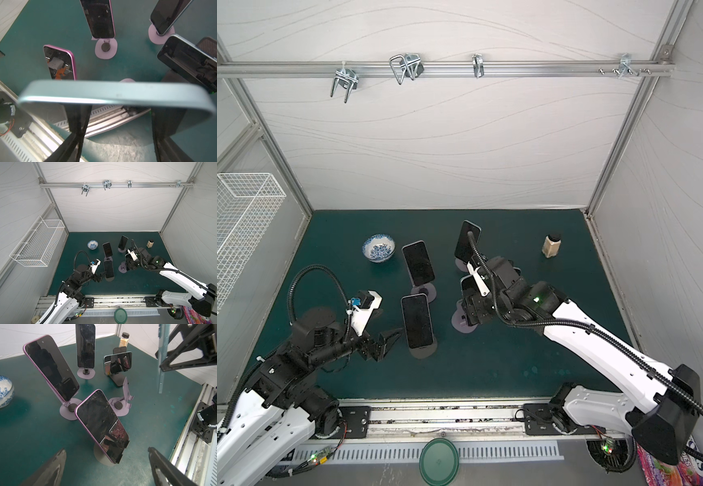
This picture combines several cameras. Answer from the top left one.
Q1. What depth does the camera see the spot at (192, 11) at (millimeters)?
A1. About 270 millimeters from the camera.

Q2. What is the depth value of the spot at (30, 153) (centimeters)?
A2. I'd estimate 33.7 centimeters.

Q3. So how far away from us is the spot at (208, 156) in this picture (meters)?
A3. I'd say 0.205 meters.

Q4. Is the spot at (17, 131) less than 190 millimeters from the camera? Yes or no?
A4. no

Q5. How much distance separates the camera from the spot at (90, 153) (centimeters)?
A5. Estimated at 28.7 centimeters.

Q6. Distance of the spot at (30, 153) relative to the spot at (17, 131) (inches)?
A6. approx 3.4 inches

